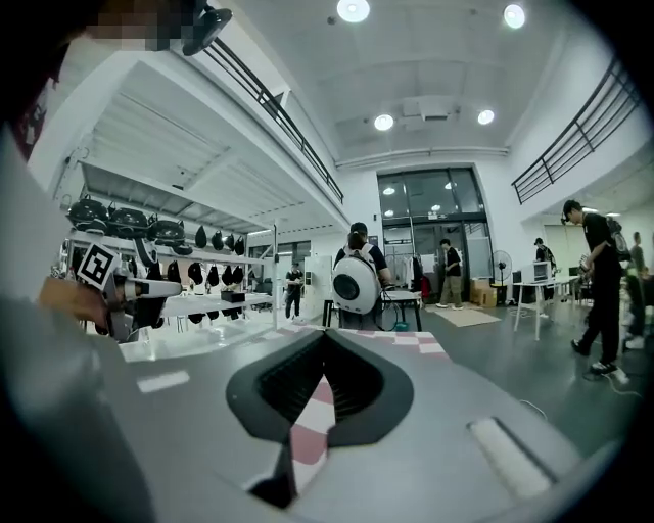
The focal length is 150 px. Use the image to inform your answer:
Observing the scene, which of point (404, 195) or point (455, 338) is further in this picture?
point (404, 195)

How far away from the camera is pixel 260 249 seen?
6.40m

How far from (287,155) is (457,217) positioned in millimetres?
4879

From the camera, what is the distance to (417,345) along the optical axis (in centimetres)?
45.8

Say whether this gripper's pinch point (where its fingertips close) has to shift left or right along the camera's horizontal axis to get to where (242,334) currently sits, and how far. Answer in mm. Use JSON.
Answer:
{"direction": "left", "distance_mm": 868}

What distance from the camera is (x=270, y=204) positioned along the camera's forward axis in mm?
3331

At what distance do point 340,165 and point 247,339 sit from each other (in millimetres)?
5405

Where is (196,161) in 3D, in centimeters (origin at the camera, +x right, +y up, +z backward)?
(-192.5, 139.3, -164.8)

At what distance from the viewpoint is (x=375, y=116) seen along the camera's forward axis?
358.3 centimetres

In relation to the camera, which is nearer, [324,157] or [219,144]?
[219,144]

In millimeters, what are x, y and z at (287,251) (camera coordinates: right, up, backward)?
(-1606, 199, -6039)

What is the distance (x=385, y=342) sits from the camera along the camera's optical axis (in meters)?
0.52

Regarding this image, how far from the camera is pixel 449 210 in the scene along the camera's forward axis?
4012 mm

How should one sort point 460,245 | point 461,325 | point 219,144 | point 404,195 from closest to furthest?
1. point 219,144
2. point 461,325
3. point 460,245
4. point 404,195

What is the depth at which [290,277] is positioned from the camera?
3.89m

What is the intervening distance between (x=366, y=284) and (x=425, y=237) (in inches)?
172.62

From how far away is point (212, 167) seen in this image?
65.84 inches

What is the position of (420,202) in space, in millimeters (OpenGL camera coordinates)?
(2944, 1724, -4371)

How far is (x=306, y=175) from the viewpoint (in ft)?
7.78

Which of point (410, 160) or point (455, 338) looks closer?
point (455, 338)

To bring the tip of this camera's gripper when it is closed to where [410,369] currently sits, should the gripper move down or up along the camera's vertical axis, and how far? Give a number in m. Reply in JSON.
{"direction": "down", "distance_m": 0.246}

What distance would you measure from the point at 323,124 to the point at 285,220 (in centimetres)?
314.4

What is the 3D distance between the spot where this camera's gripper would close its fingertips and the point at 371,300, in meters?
0.89

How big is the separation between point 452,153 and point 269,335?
6.42 meters

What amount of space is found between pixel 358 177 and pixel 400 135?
193.0 cm

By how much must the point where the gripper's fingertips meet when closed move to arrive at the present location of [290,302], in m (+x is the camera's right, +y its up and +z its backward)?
(-0.954, -1.136, -3.734)

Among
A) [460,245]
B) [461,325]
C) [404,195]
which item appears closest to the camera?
[461,325]
